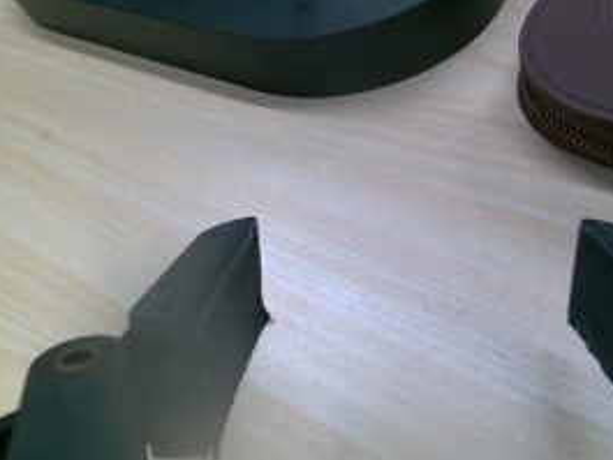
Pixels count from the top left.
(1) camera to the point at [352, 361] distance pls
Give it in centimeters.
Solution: 14.1 centimeters.
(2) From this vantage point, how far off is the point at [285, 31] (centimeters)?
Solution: 22.5 centimeters.
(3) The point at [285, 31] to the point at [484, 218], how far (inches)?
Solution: 5.1 inches.
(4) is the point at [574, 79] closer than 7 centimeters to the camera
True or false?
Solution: False.
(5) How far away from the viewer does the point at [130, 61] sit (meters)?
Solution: 0.247 meters.
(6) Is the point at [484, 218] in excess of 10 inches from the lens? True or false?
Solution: False.
